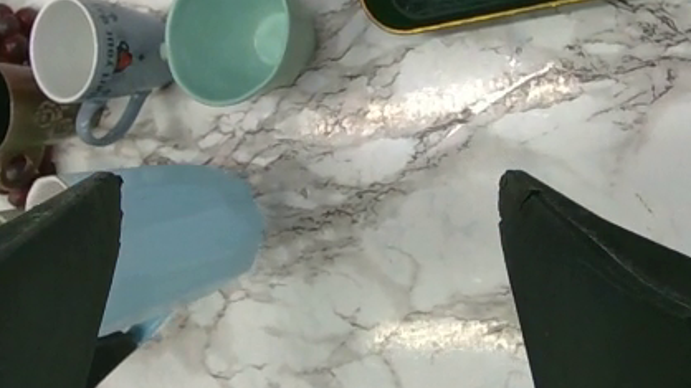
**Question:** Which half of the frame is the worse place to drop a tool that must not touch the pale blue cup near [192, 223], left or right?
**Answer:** left

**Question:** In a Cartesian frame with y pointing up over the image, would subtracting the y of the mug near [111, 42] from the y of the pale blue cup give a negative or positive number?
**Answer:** negative

